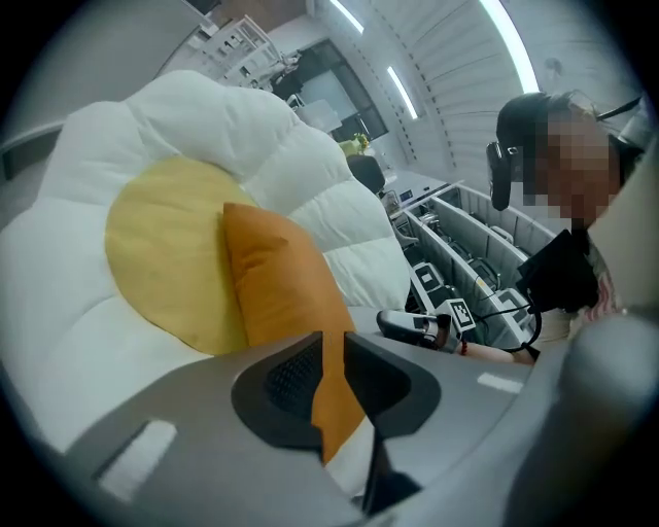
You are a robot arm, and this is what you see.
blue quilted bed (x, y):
no blue quilted bed visible
the point at (386, 190) camera distance:
454.5 centimetres
